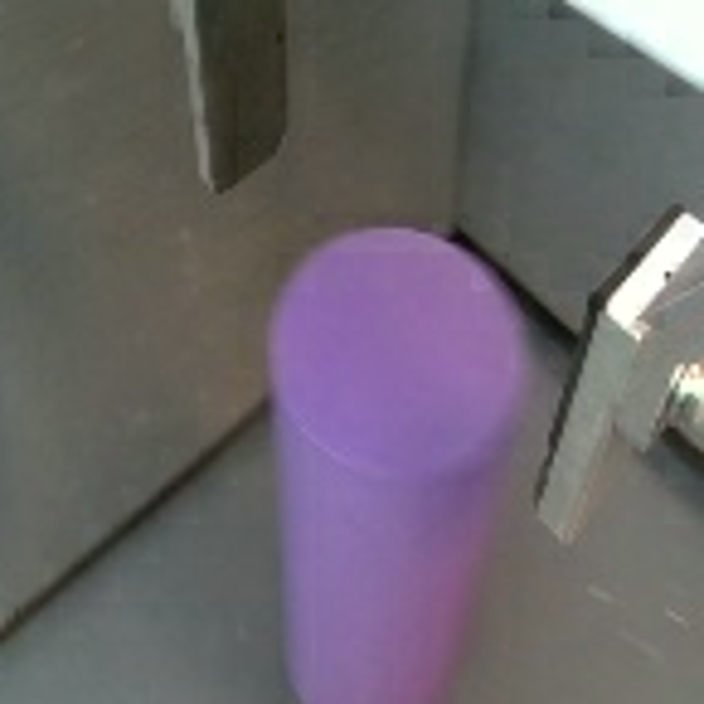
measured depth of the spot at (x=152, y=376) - 24.0 cm.
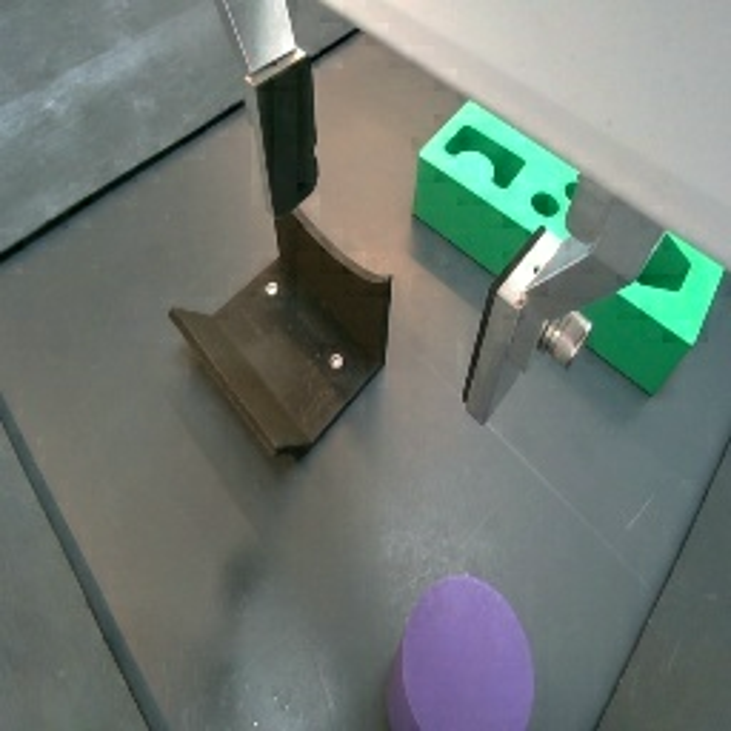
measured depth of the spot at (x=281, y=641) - 26.2 cm.
